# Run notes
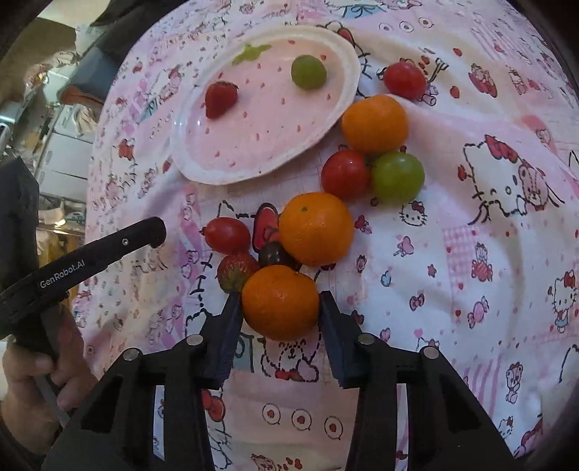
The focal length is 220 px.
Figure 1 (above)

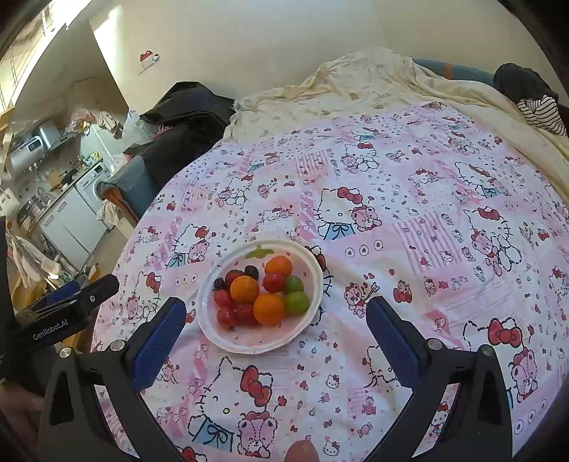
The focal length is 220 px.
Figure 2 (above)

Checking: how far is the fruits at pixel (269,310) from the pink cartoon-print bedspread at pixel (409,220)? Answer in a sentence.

The fruits at pixel (269,310) and the pink cartoon-print bedspread at pixel (409,220) sit about 0.249m from each other.

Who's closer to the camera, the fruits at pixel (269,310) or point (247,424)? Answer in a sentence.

From the camera's viewpoint, the closer of the fruits at pixel (269,310) and point (247,424) is point (247,424).

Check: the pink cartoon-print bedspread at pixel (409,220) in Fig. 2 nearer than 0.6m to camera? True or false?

true

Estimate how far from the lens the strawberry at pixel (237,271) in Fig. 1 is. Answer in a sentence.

Along the camera's viewing axis, the strawberry at pixel (237,271) in Fig. 1 is 0.137m out.

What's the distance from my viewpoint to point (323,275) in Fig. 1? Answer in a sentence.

Relative to the camera, point (323,275) in Fig. 1 sits at a depth of 0.133m.

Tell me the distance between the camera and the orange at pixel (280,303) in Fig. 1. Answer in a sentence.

The orange at pixel (280,303) in Fig. 1 sits 0.101m from the camera.

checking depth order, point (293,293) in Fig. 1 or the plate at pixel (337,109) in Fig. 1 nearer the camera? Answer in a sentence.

Between point (293,293) in Fig. 1 and the plate at pixel (337,109) in Fig. 1, the lens is nearest to point (293,293) in Fig. 1.

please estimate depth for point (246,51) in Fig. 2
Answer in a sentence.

The estimated depth of point (246,51) in Fig. 2 from the camera is 1.064m.

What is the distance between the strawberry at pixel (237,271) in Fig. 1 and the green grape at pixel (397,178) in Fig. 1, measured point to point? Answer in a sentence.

Measured in 3D, the distance from the strawberry at pixel (237,271) in Fig. 1 to the green grape at pixel (397,178) in Fig. 1 is 0.109m.

